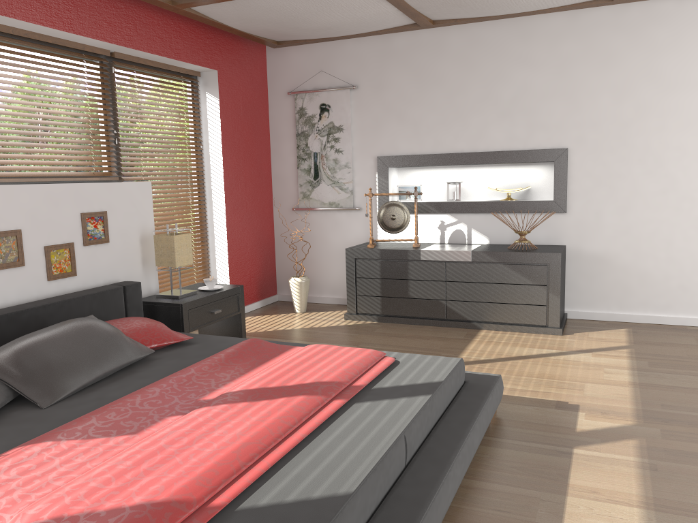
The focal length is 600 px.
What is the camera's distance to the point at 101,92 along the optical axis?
13.7 feet

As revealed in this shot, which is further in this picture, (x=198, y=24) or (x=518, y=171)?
(x=518, y=171)

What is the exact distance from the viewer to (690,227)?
177 inches

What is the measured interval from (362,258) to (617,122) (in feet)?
7.29

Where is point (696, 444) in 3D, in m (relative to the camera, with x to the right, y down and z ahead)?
(1.50, 0.79, 2.61)

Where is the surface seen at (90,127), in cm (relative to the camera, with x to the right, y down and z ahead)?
(-172, -89, 402)

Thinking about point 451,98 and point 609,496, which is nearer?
point 609,496

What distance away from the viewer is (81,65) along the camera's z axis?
156 inches

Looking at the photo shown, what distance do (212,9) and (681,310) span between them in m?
4.10

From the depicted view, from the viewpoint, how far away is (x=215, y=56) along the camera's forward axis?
16.3ft

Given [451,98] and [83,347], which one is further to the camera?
[451,98]

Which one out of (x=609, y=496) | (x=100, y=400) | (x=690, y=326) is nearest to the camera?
(x=609, y=496)

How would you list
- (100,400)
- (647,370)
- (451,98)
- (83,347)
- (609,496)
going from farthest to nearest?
(451,98), (647,370), (83,347), (100,400), (609,496)

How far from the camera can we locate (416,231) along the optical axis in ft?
16.5

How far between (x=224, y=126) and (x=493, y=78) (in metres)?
2.26

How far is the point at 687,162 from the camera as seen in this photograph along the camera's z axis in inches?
175

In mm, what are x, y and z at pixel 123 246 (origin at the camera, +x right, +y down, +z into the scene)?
(-1480, -96, 3958)

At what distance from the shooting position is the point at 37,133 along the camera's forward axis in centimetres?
367

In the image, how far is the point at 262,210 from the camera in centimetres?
571

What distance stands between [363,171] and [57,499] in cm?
423

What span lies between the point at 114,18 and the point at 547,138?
3.29 m

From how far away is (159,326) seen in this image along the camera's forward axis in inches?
129

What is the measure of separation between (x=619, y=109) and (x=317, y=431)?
3.72 m
